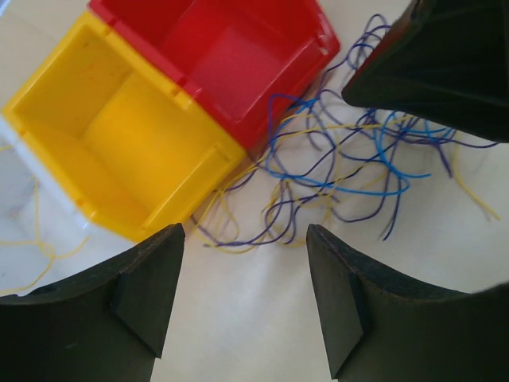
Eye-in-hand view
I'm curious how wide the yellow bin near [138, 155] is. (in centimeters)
About 12.0 centimeters

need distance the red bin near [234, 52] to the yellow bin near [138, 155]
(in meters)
About 0.144 meters

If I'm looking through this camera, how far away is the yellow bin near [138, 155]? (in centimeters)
About 32.3 centimeters

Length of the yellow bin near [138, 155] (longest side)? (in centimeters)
About 18.4 centimeters

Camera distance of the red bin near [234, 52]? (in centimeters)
About 31.3 centimeters

